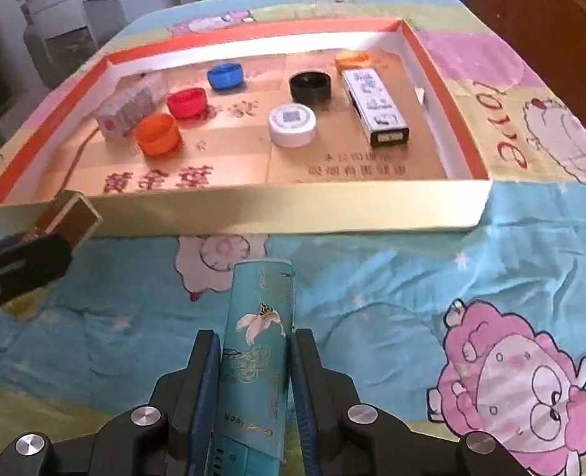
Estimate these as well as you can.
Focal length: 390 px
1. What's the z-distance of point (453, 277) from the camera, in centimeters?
16.3
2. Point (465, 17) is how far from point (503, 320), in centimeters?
43.6
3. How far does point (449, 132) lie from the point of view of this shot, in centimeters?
21.0
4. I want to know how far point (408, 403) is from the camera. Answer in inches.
5.2
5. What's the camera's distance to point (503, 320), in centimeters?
14.8
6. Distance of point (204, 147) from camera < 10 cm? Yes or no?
No
